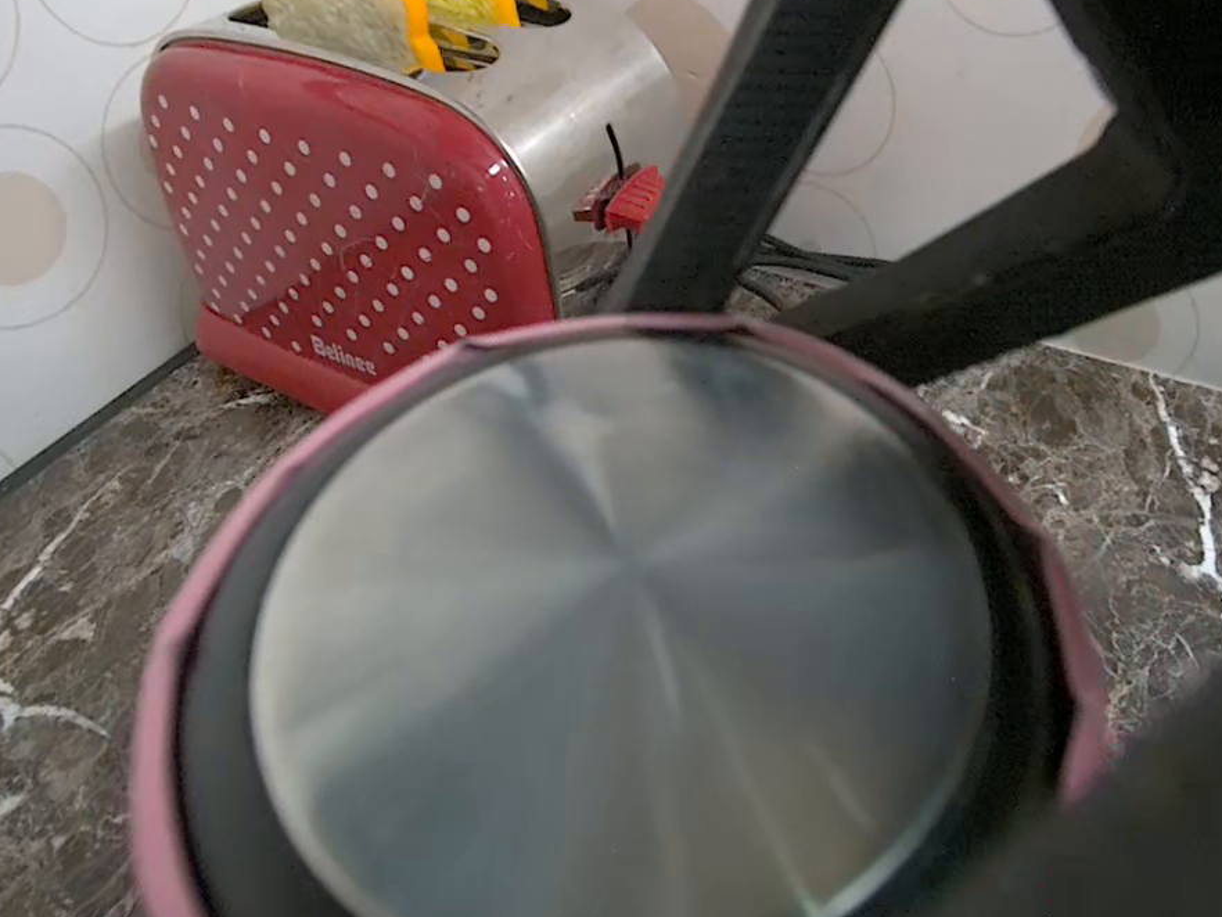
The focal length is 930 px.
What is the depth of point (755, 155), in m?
0.08
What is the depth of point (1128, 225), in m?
0.10
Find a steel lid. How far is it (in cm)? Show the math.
Location: (626, 624)
Endpoints: (263, 783), (971, 541)
Span in pixels = √((971 − 263)² + (783 − 541)²) = 748 px
Real span ≈ 4.7 cm
Depth = focal length × real span ÷ span in pixels = 930 × 4.7 ÷ 748 = 5.8 cm
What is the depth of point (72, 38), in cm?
51.0
